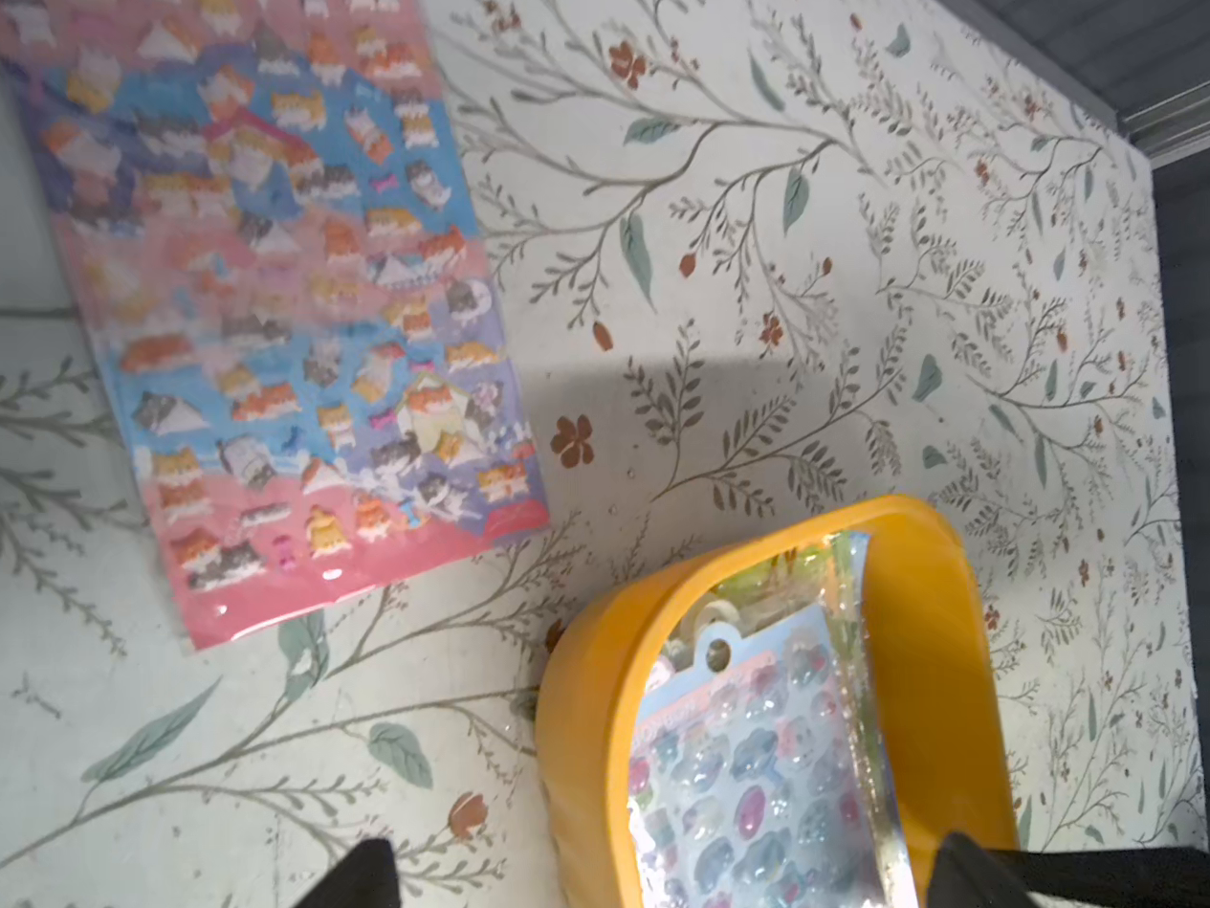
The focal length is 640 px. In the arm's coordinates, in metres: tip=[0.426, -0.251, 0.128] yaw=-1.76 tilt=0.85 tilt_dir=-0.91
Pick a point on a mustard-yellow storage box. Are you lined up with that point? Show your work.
Mustard-yellow storage box: at (925, 622)
Going straight down, the gripper lands at: (433, 741)
Gap right in the image ≈ 0.163 m
Gap up in the image ≈ 0.027 m
Image right, in the arm's axes = (cos(yaw), sin(yaw)) = (cos(-1.76), sin(-1.76)) = (-0.188, -0.982)
Image up, in the arm's axes = (-sin(yaw), cos(yaw)) = (0.982, -0.188)
Move = gap right × image right + gap up × image up = 0.163 × (-0.188, -0.982) + 0.027 × (0.982, -0.188) = (-0.004, -0.165) m
New position = tip + move = (0.426, -0.251) + (-0.004, -0.165) = (0.422, -0.416) m
Length of the move = √((-0.004)² + (-0.165)²) = 0.165 m
Lined up (within 0.02 m)? 0.165 ≥ 0.02, so no
